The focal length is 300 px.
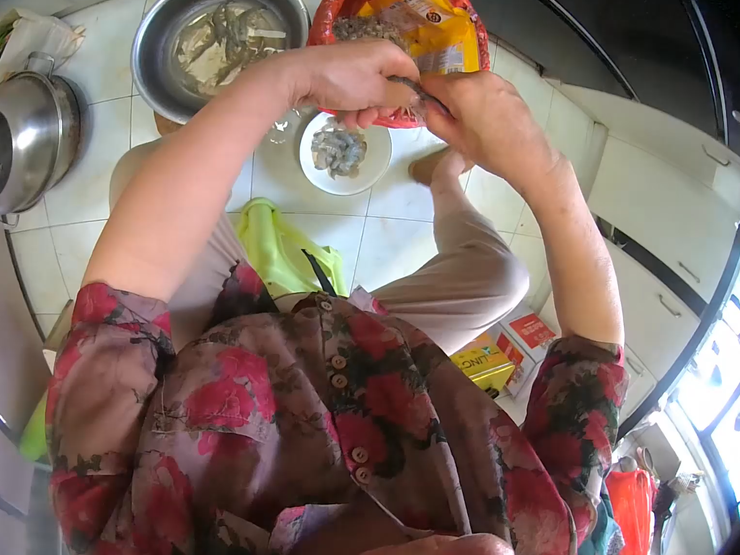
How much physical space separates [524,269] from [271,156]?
0.583 meters

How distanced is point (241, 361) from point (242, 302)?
13.7 cm

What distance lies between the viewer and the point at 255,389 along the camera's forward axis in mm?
191

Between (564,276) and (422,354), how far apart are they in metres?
0.153

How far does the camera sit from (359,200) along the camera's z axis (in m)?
0.736

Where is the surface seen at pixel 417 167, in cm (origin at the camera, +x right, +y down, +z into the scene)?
(12.7, -28.4, 73.5)

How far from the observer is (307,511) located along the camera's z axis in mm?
132

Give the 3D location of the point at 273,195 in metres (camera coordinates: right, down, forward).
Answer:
(-0.222, -0.195, 0.657)

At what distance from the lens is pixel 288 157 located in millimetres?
640

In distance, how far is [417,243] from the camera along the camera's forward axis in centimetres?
88.4

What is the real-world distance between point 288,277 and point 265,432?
0.369 m

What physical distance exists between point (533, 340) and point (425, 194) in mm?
691

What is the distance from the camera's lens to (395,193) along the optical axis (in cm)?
76.4

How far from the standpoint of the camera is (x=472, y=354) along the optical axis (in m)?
0.833

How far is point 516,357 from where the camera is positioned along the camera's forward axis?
3.297ft

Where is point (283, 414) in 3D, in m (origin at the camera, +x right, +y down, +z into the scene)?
(-0.064, 0.103, 0.202)

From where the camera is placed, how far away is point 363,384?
9.28 inches

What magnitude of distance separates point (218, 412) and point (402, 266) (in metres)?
0.791
